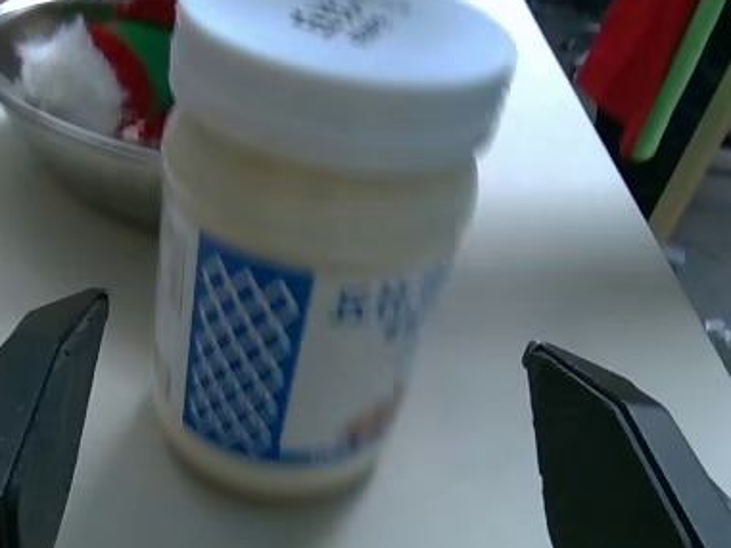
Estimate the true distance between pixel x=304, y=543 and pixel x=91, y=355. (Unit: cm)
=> 9.3 cm
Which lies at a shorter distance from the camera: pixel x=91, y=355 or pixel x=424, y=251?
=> pixel x=91, y=355
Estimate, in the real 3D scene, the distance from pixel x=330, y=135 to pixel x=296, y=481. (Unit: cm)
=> 8.7 cm
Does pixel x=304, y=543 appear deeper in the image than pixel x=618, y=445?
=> yes
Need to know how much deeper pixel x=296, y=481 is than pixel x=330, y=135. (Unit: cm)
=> 5.0 cm
